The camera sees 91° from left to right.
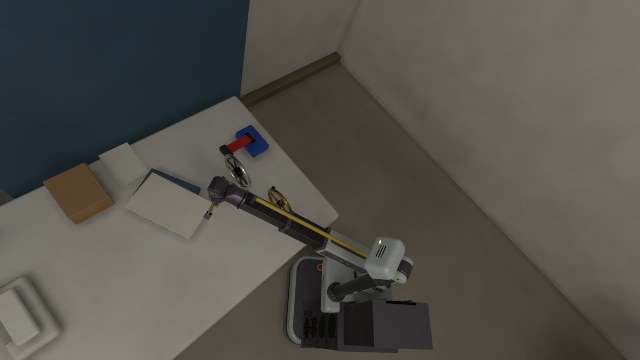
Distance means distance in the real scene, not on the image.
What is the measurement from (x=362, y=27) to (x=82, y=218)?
9.046 feet

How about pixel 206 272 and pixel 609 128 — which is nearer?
pixel 206 272

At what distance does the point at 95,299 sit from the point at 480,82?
2.864 meters

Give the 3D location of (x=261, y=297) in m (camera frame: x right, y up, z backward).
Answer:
(-0.418, -0.840, -2.262)

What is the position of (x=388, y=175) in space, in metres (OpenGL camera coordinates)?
(0.660, 0.043, -3.048)

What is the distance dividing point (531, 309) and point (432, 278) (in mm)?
1020

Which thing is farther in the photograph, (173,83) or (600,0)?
(600,0)

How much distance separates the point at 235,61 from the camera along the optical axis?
1.867 m

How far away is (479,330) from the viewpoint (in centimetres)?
263.6

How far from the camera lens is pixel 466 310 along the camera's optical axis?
267.9 centimetres

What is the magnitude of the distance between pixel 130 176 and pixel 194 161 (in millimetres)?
320

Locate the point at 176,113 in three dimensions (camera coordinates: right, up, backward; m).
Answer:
(-0.848, 0.393, -1.868)

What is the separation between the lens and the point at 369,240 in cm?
269.7

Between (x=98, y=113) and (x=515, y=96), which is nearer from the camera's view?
(x=98, y=113)

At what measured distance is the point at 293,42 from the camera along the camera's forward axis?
108.08 inches

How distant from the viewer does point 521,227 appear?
2984 millimetres

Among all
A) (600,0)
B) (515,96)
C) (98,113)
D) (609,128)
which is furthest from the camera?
(515,96)

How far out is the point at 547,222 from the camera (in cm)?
277.0

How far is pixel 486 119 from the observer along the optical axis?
8.761ft

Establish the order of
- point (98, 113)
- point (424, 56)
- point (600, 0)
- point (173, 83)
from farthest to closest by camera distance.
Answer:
point (424, 56) > point (600, 0) > point (173, 83) > point (98, 113)

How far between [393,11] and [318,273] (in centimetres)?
228.2

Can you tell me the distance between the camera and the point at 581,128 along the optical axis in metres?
2.216

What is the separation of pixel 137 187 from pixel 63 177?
0.300 meters
